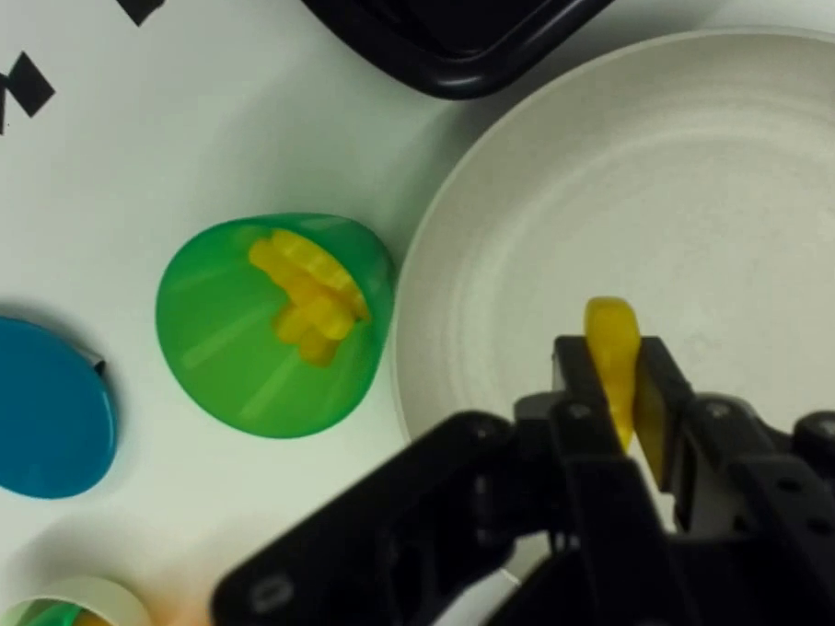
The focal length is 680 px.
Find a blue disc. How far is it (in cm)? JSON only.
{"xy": [23, 409], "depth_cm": 33.2}
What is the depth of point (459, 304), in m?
0.284
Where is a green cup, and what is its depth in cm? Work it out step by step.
Pixel: (210, 358)
Opposite edges: (156, 326), (388, 326)
Apparent span = 388 - 156 = 232 px
Real span ~ 7.9 cm
Distance = focal length * real span / apparent span = 680 * 7.9 / 232 = 23.2 cm
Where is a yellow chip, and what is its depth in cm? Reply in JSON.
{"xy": [612, 321], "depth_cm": 16.8}
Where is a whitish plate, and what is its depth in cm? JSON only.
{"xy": [762, 230], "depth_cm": 26.9}
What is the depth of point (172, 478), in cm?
34.2
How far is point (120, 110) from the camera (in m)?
0.290
